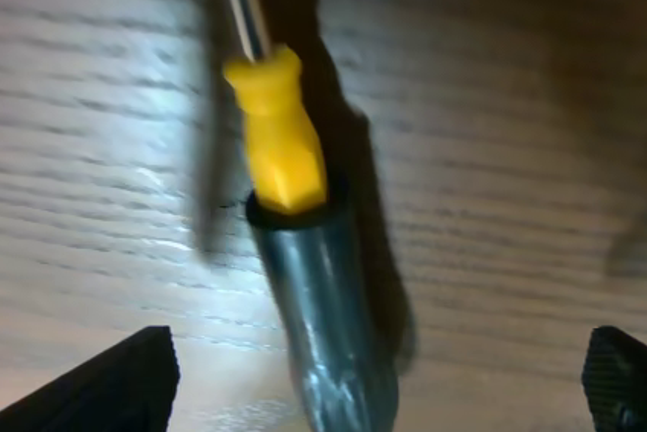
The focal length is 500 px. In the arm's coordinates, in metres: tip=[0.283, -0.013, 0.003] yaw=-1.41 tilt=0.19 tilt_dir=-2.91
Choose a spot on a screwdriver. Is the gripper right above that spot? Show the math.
Screwdriver: pixel (328, 325)
Where the gripper would land: (375, 352)
Error right in the picture ≈ -0.008 m
Error up in the picture ≈ 0.011 m
Picture right, in the arm's axes = (cos(yaw), sin(yaw)) = (cos(-1.41), sin(-1.41)) = (0.160, -0.987)
Picture up, in the arm's axes = (-sin(yaw), cos(yaw)) = (0.987, 0.160)
Move = error right · picture right + error up · picture up = -0.008 · (0.160, -0.987) + 0.011 · (0.987, 0.160) = (0.010, 0.010) m
Target = tip + move = (0.283, -0.013) + (0.010, 0.010) = (0.293, -0.003) m
Length of the move = √(0.010² + 0.010²) = 0.014 m
Lined up (within 0.02 m)? 0.014 < 0.02, so yes
